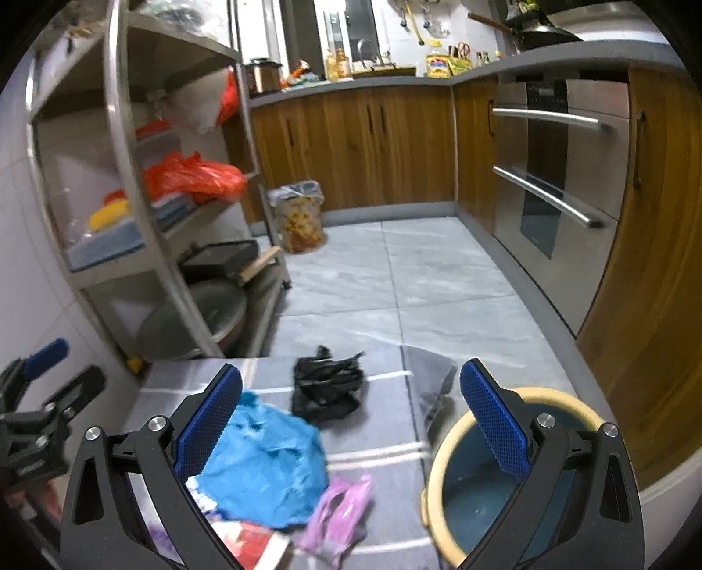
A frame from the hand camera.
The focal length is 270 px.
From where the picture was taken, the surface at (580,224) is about 449 mm away.
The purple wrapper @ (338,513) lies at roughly 198 mm from the camera.
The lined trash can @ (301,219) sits 1177 mm from the camera.
